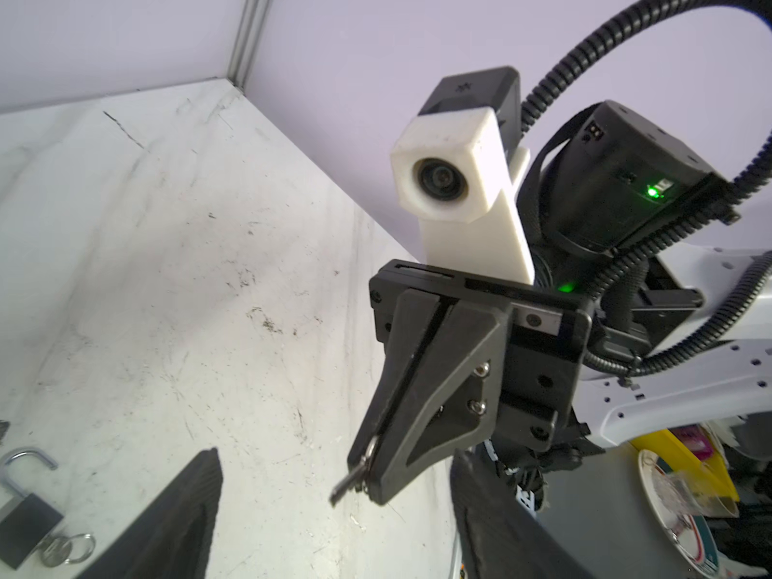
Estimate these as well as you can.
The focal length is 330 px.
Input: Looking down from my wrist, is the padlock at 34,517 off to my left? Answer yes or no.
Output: yes
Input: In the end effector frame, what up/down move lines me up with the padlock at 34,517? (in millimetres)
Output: down 148 mm
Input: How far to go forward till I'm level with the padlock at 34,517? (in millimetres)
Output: 75 mm
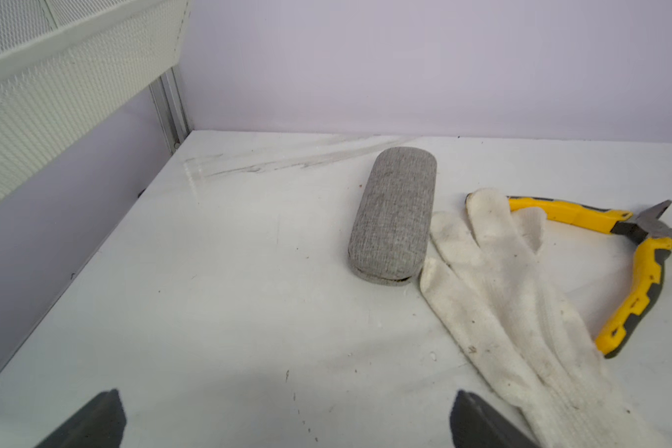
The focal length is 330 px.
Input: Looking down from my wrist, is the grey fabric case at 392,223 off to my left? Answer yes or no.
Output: no
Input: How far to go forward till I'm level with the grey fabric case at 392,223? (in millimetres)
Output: 172 mm
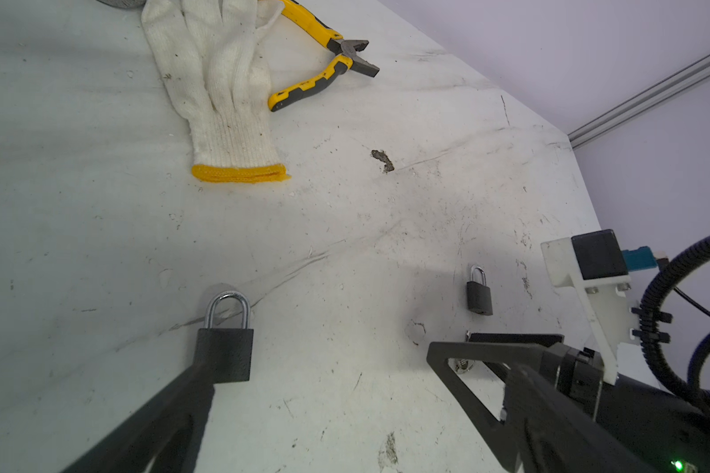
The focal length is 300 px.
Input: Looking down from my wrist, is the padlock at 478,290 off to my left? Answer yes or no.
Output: no
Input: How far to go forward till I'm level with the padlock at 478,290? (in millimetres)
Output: 194 mm
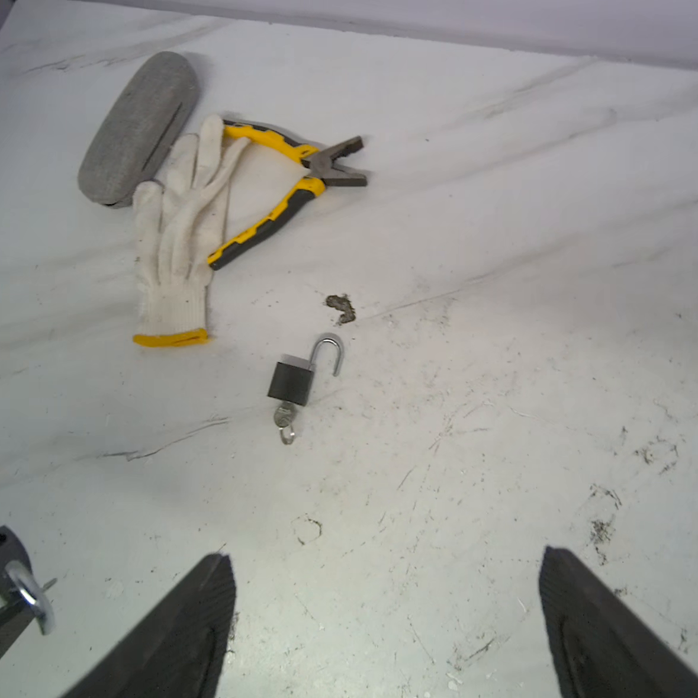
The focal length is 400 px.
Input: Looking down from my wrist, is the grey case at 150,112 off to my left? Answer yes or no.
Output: yes
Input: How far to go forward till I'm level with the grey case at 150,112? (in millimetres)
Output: 374 mm
